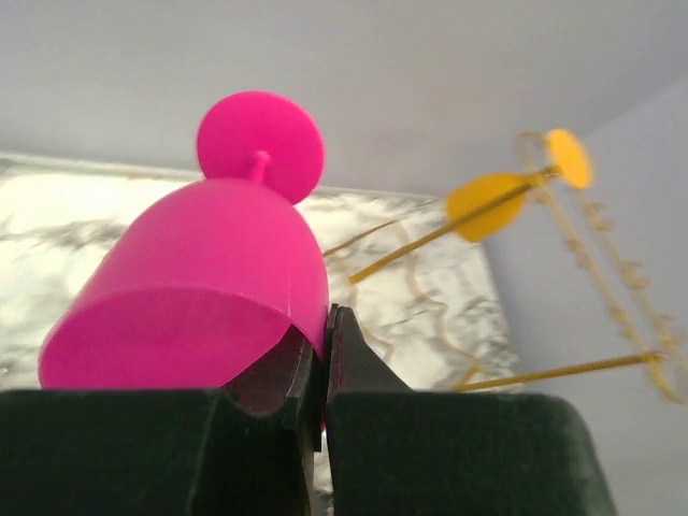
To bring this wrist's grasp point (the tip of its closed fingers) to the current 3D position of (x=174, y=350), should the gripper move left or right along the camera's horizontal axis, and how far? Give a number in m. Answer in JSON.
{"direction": "left", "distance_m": 0.052}

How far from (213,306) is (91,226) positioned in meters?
0.43

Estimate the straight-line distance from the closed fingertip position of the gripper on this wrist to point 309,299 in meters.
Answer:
0.03

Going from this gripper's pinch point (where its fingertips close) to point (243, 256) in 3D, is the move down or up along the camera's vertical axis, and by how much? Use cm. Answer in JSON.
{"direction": "up", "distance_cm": 2.1}

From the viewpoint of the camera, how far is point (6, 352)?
0.41 metres

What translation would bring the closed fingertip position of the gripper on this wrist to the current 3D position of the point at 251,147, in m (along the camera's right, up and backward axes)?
(-0.047, 0.083, -0.085)

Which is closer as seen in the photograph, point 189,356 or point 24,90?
point 189,356

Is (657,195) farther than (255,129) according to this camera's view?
Yes

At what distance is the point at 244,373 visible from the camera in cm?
8.6

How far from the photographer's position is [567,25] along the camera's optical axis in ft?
1.57

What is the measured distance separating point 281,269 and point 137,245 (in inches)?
1.52

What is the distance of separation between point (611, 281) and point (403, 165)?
419mm

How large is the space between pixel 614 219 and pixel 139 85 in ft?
2.45

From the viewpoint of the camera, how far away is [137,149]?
1.719 feet

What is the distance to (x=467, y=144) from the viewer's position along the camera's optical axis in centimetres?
70.1

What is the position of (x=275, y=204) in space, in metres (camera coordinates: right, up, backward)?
(-0.024, 0.020, -0.142)

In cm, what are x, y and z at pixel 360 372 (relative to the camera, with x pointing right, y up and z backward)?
(0.3, -2.2, -8.6)

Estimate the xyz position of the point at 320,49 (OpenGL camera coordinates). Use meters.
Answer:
(-0.028, 0.220, -0.432)

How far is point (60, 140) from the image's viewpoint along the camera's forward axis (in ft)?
1.56

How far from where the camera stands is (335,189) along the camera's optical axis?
72.4 centimetres

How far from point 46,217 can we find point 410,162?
52.4 cm

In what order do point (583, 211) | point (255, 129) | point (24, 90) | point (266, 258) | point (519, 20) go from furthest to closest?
point (583, 211) > point (519, 20) > point (24, 90) > point (255, 129) > point (266, 258)

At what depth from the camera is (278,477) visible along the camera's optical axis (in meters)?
0.06

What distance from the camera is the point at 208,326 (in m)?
0.15

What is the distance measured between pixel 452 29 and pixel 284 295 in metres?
0.44

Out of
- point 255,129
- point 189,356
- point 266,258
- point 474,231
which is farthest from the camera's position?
point 474,231

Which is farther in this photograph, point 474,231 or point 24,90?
point 474,231
